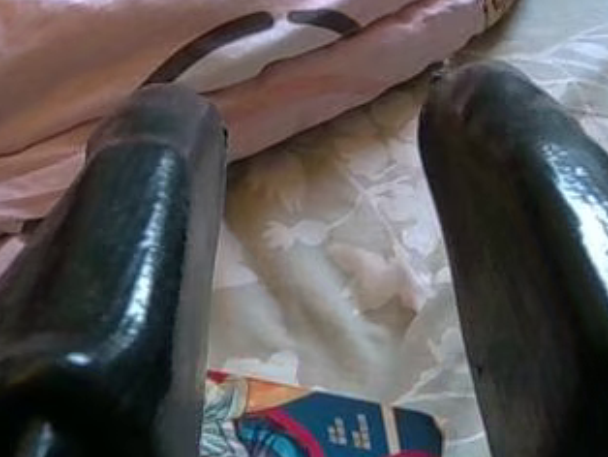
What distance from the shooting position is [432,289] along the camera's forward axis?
0.390m

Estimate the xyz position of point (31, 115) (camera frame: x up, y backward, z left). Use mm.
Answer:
(57, -388, 138)

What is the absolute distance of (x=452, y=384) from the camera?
1.199 ft

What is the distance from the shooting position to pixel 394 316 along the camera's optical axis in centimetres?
38.3

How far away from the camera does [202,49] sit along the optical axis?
1.265ft

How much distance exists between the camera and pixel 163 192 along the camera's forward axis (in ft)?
0.242

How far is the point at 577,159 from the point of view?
70 mm

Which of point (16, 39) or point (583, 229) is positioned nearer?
point (583, 229)

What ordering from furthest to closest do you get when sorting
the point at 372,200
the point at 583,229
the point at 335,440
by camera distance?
1. the point at 372,200
2. the point at 335,440
3. the point at 583,229

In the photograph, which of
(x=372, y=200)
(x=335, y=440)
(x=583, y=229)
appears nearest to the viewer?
(x=583, y=229)

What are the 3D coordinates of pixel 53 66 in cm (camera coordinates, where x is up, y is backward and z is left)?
(8.1, -38.2, 12.5)

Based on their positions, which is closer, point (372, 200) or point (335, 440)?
point (335, 440)

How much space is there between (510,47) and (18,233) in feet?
1.033

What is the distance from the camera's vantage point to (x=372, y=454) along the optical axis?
33.4cm

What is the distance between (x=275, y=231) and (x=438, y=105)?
1.058 feet

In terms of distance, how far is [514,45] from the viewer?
0.487 metres

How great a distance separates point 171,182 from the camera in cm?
7.5

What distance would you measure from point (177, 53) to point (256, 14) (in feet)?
0.150

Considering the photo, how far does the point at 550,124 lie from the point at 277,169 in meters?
0.362

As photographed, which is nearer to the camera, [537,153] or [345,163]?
[537,153]

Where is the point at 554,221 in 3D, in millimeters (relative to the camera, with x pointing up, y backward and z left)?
(1, -65, -21)

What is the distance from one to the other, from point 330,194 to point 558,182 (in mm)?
356

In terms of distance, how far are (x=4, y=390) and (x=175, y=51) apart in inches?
13.20
